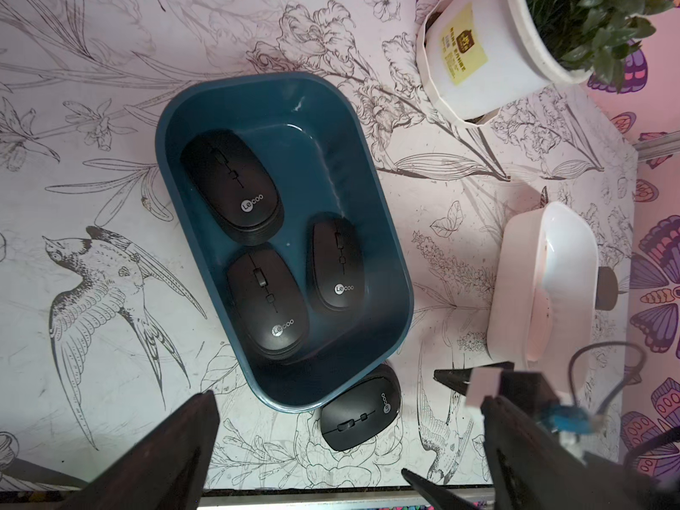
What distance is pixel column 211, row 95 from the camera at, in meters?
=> Estimated at 0.217 meters.
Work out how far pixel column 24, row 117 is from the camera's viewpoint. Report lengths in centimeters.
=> That's 21.5 centimeters.
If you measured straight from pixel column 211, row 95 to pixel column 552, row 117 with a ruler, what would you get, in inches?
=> Just about 23.5 inches.
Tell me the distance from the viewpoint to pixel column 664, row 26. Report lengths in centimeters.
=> Around 46.5 centimeters.
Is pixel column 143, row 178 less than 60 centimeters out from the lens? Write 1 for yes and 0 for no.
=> 1
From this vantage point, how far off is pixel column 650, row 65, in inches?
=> About 20.7 inches.
